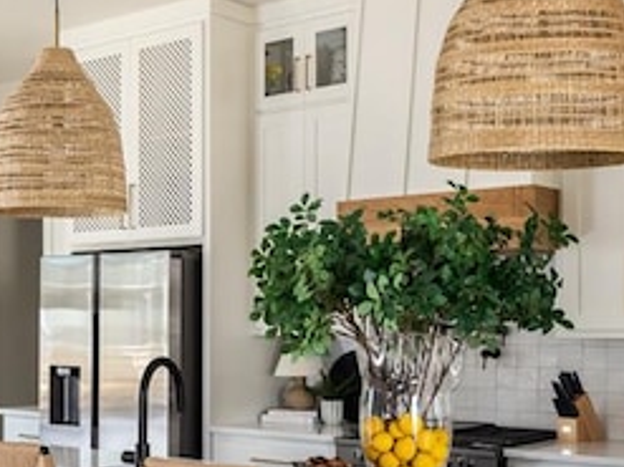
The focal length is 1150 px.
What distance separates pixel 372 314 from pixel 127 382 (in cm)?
268

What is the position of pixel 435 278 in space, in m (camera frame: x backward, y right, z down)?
(-2.69, 0.28, 0.11)

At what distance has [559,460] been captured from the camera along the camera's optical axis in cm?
414

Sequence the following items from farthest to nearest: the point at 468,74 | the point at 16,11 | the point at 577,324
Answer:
1. the point at 16,11
2. the point at 577,324
3. the point at 468,74

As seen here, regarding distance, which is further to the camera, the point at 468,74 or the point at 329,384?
the point at 329,384

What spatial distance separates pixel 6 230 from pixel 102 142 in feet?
14.0

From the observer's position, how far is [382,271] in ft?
8.94

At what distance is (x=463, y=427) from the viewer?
4.80 m

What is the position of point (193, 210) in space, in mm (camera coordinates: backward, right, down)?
(-5296, -551, -104)

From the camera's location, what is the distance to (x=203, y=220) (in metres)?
5.25

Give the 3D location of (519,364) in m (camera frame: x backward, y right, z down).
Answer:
(-5.05, 0.89, 0.57)

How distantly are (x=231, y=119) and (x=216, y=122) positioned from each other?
10 cm

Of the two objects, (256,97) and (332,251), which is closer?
(332,251)

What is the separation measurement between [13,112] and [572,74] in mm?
1608

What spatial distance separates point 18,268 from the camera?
7.35m

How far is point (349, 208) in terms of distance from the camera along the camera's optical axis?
4977 mm

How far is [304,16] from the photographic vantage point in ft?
17.6

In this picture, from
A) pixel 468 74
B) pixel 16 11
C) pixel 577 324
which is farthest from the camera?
pixel 16 11

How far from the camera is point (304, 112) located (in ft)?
17.4

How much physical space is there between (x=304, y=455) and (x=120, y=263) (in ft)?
4.11

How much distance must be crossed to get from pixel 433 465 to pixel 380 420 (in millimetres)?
165

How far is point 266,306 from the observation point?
2.86 metres

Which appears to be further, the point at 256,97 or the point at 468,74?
the point at 256,97
